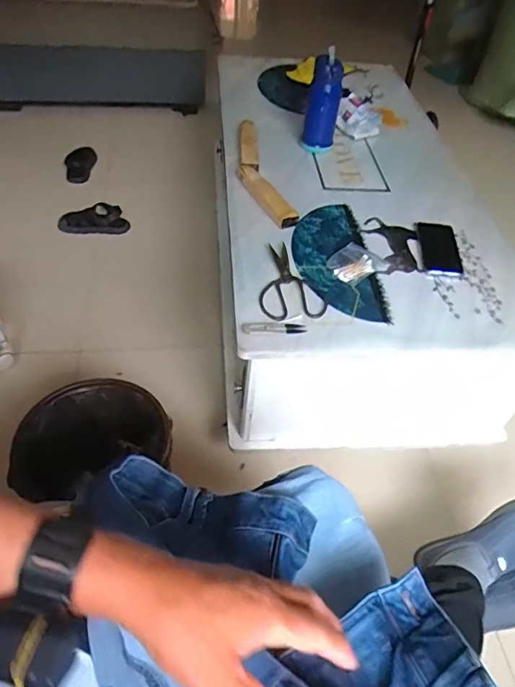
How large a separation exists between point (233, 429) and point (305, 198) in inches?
20.59

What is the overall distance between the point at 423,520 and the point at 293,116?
42.66 inches

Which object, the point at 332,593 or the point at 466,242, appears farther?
the point at 466,242

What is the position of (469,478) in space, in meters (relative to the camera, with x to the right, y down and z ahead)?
(0.472, 0.300, 1.100)

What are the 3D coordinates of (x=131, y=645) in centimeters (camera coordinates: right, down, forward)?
(-10.9, 26.1, 42.7)

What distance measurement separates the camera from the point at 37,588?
303 mm

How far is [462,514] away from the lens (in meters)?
1.05

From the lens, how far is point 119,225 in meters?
1.61

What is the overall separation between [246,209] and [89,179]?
3.542ft

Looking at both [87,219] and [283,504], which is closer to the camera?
[283,504]

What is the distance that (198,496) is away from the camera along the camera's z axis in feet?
1.78

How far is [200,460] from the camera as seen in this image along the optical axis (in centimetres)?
110.9

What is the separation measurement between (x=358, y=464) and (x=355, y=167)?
2.348 feet

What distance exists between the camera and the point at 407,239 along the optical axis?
3.362 ft

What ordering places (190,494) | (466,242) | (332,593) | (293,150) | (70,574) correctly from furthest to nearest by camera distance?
(293,150), (466,242), (190,494), (332,593), (70,574)

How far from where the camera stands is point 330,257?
3.134ft

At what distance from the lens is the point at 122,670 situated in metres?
0.42

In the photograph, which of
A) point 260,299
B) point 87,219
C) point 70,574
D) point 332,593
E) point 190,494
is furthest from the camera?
point 87,219

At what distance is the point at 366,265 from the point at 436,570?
0.54 metres

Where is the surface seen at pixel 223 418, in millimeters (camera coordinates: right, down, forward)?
(-78, 175, 1142)

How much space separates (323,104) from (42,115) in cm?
153.3

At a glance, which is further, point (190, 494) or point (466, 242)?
point (466, 242)

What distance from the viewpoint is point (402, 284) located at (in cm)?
93.1
